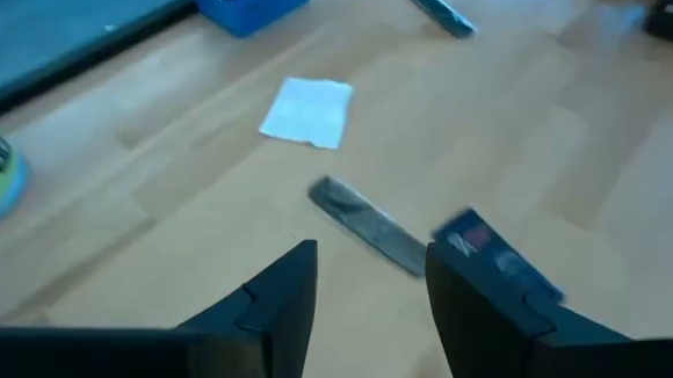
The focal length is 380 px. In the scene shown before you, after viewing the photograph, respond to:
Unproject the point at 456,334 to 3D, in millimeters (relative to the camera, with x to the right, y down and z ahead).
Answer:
(27, 33, 84)

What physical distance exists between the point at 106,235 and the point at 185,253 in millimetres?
73

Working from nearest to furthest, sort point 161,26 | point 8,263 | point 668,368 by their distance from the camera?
point 668,368 → point 8,263 → point 161,26

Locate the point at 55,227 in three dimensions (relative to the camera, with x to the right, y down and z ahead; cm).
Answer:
(-24.6, 3.4, 32.4)

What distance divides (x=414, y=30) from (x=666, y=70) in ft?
0.984

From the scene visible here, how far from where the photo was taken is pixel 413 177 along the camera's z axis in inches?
14.04

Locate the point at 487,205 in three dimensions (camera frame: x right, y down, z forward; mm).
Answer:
(138, 15, 340)

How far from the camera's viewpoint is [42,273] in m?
0.302

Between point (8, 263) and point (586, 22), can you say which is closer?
point (8, 263)

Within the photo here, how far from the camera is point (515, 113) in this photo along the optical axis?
0.402 metres

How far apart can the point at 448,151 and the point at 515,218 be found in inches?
3.53

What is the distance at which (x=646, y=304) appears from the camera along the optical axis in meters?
0.293

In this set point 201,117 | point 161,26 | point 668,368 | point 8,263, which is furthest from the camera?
point 161,26

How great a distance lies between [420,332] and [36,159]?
39.2 centimetres

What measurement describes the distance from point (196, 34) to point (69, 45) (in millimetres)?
161

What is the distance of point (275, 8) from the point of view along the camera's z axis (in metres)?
0.476

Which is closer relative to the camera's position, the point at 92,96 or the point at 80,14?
the point at 92,96

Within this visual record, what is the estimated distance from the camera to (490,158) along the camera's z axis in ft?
1.211

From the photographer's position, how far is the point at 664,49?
0.461 meters

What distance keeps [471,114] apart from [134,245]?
1.152 ft

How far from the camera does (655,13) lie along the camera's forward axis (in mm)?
465

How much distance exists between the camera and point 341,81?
42.6 cm
